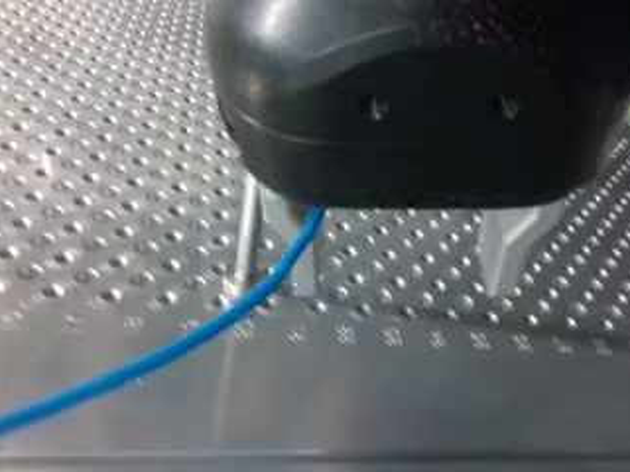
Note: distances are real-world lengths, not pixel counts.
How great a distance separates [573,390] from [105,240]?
204 mm

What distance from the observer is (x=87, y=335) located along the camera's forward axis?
216mm

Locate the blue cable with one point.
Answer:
[132,370]

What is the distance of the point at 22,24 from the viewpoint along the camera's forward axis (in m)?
0.42

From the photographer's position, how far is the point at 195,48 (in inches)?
17.76

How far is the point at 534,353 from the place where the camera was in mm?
250

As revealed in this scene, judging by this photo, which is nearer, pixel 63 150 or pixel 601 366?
pixel 601 366

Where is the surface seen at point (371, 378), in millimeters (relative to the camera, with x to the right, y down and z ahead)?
(21, 54, 222)

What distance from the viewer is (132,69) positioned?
1.311 feet

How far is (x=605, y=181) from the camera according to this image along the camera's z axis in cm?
40.6

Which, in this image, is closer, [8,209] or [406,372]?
[406,372]

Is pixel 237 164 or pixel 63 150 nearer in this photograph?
pixel 63 150

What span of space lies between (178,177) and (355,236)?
94 millimetres

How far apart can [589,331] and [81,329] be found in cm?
21.6

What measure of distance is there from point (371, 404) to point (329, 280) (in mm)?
67

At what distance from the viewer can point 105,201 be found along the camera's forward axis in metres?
0.28

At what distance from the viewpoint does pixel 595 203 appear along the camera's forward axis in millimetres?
375

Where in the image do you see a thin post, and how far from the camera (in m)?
[249,236], 0.233 m

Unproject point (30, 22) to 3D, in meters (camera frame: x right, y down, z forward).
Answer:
(-0.192, -0.145, 0.428)
